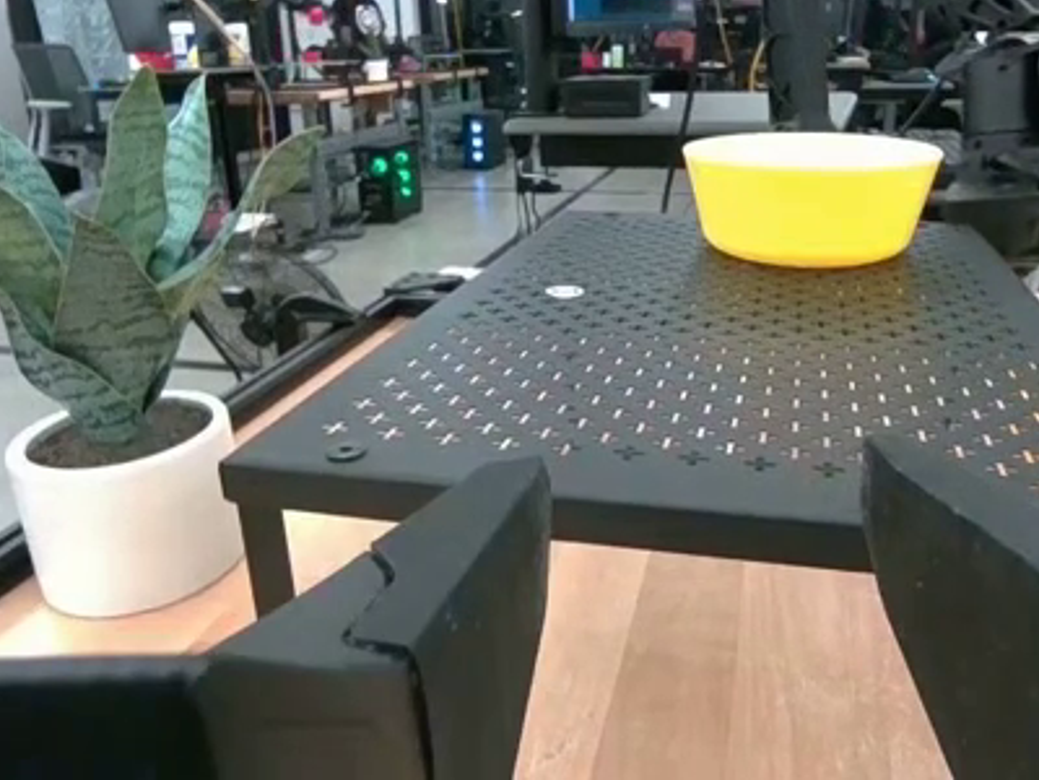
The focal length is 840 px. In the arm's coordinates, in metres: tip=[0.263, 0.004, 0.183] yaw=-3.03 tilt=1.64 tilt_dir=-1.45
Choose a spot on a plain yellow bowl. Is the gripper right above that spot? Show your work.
Plain yellow bowl: pixel (806, 196)
Where the gripper would land: (688, 736)
Gap right in the image ≈ 0.071 m
Gap up in the image ≈ 0.276 m
Image right, in the arm's axes = (cos(yaw), sin(yaw)) = (cos(-3.03), sin(-3.03)) = (-0.994, -0.111)
Image up, in the arm's axes = (-sin(yaw), cos(yaw)) = (0.111, -0.994)
Move = gap right × image right + gap up × image up = 0.071 × (-0.994, -0.111) + 0.276 × (0.111, -0.994) = (-0.040, -0.282) m
Target = tip + move = (0.263, 0.004) + (-0.040, -0.282) = (0.223, -0.278) m
Distance to move = √((-0.040)² + (-0.282)²) = 0.285 m
Lined up (within 0.02 m)? 0.285 ≥ 0.02, so no
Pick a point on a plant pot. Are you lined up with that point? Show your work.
Plant pot: pixel (131, 523)
Where the gripper would land: (688, 736)
Gap right in the image ≈ -0.229 m
Gap up in the image ≈ 0.229 m
Image right, in the arm's axes = (cos(yaw), sin(yaw)) = (cos(-3.03), sin(-3.03)) = (-0.994, -0.111)
Image up, in the arm's axes = (-sin(yaw), cos(yaw)) = (0.111, -0.994)
Move = gap right × image right + gap up × image up = -0.229 × (-0.994, -0.111) + 0.229 × (0.111, -0.994) = (0.253, -0.202) m
Target = tip + move = (0.263, 0.004) + (0.253, -0.202) = (0.516, -0.198) m
Distance to move = √(0.253² + (-0.202)²) = 0.324 m
Lined up (within 0.02 m)? 0.324 ≥ 0.02, so no
